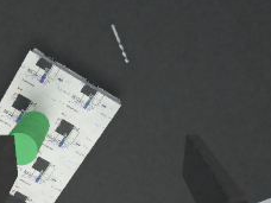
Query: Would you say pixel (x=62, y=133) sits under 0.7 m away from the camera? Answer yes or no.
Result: yes
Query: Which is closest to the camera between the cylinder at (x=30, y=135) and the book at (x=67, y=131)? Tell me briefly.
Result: The cylinder, I think.
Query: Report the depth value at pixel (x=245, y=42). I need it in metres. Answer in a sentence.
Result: Its depth is about 0.35 m.
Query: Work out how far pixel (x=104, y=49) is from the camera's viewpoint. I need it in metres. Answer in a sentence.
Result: It's about 0.33 m away.
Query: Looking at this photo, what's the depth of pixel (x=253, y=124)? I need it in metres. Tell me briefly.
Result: Roughly 0.40 m from the viewpoint.
